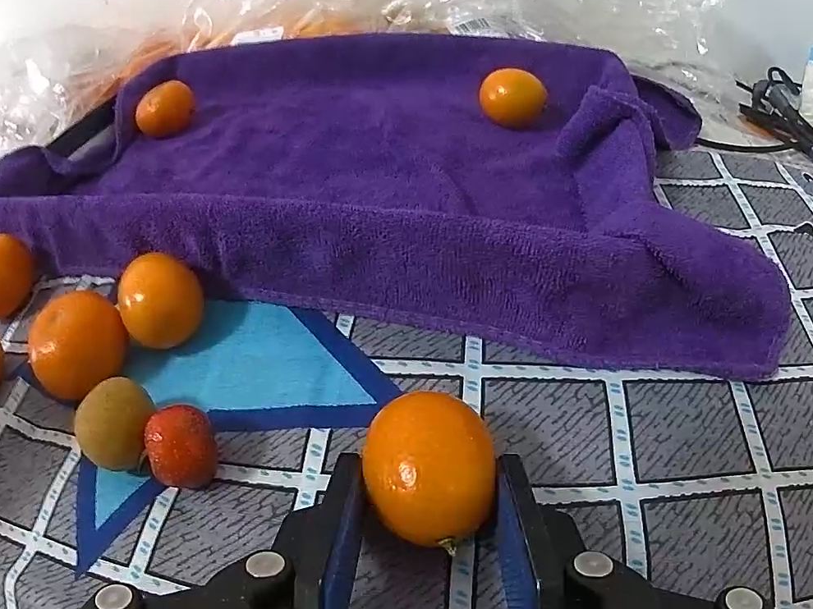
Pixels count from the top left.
Along the camera's viewing axis, the orange near (x=429, y=461) is 10.1 cm out.
The distance separating the grey checked cloth near (x=676, y=472) and the purple towel near (x=334, y=172) is roughly 18.6 cm.
Between the purple towel and the grey checked cloth, the one closer to the camera is the grey checked cloth.
The orange near (x=429, y=461) is approximately 2.8 cm in width.
